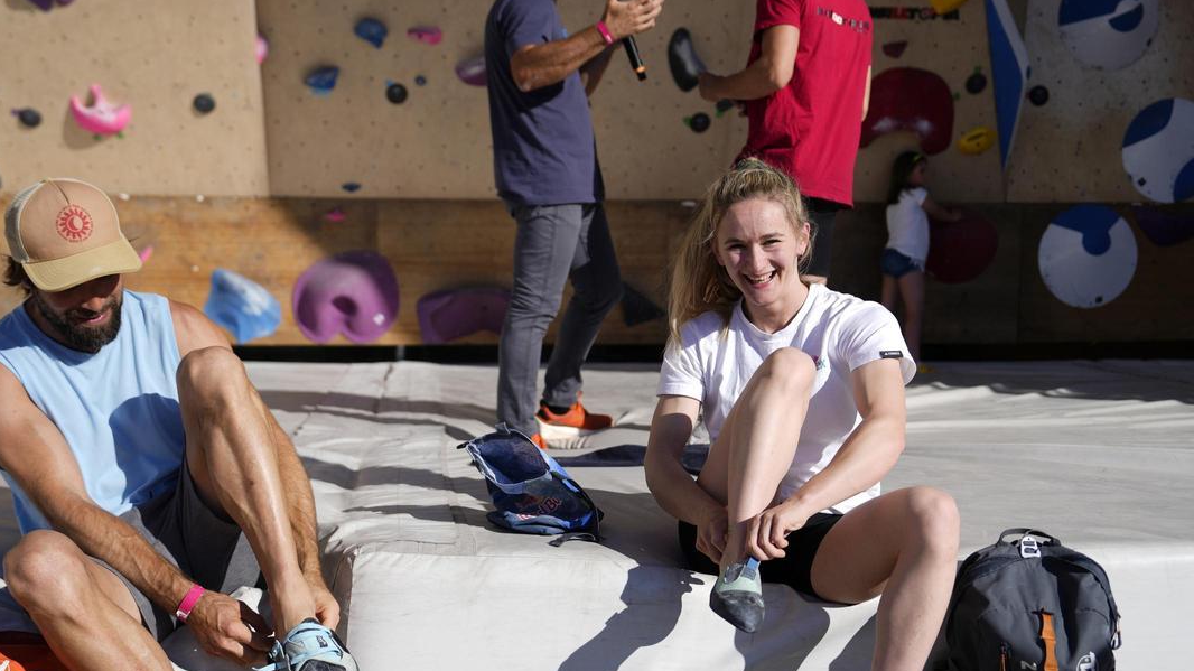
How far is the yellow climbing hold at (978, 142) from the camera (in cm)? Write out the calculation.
Endpoints: (958, 151), (996, 131)
Real span: about 21.9 cm
Span in the image = sqrt((996 - 958)^2 + (151 - 131)^2) = 43 px
Focal length: about 1230 px
Distance from the camera = focal length * real span / span in the image = 1230 * 21.9 / 43 = 626.4 cm
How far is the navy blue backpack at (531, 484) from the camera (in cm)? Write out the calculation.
Endpoints: (492, 431), (597, 540)
Real span: about 33.6 cm
Span in the image = sqrt((597 - 492)^2 + (540 - 431)^2) = 151 px
Distance from the camera = focal length * real span / span in the image = 1230 * 33.6 / 151 = 273.7 cm
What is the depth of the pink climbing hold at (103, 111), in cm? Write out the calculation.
Endpoints: (71, 96), (124, 131)
Real span: about 30.5 cm
Span in the image = sqrt((124 - 71)^2 + (131 - 96)^2) = 64 px
Distance from the camera = focal length * real span / span in the image = 1230 * 30.5 / 64 = 586.2 cm
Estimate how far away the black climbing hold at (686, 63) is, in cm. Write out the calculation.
Endpoints: (672, 33), (695, 88)
Real span: about 29.9 cm
Span in the image = sqrt((695 - 672)^2 + (88 - 33)^2) = 60 px
Distance from the camera = focal length * real span / span in the image = 1230 * 29.9 / 60 = 613.0 cm
